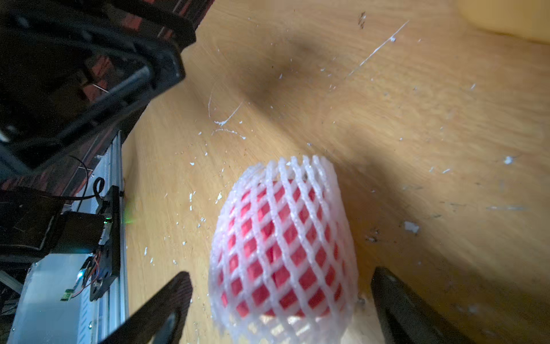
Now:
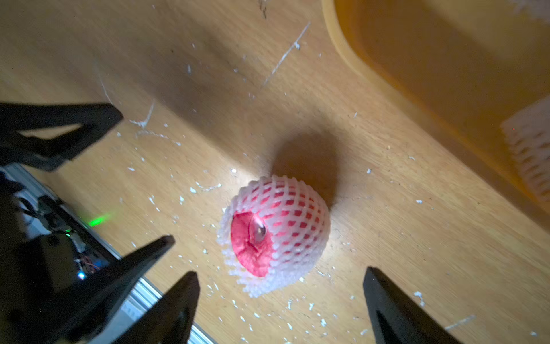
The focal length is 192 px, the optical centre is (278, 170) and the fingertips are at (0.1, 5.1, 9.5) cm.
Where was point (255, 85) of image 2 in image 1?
[338, 78]
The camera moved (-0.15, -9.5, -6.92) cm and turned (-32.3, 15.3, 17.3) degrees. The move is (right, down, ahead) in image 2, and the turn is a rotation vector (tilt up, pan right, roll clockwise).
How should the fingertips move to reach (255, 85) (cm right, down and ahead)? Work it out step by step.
Same point in image 1: (338, 78)
Lens distortion: small
With the camera's turn undone = (338, 78) rotated by (32.3, -15.3, -17.3) degrees = (233, -144)
Parallax in y = -144 − 85 = -229 px
Pixels from centre = -144 − 170 = -314 px
Depth = (focal length × move down − pixels from centre × move ahead) / parallax = (192 × (-9.5) − (-314) × (-6.92)) / (-229) = (-1824 − 2172.88) / (-229) = -3996.88 / (-229) = 17.5 cm
Right of the camera ≈ -2.1 cm
Down from the camera ≈ -7.1 cm
From the fingertips = (right, down, depth) − fingertips = (-2.1, -7.1, 17.5) − (0.1, 5.1, 9.5) = (-2.2, -12.2, 8.0) cm
Would closing now pinch that exact spot? no
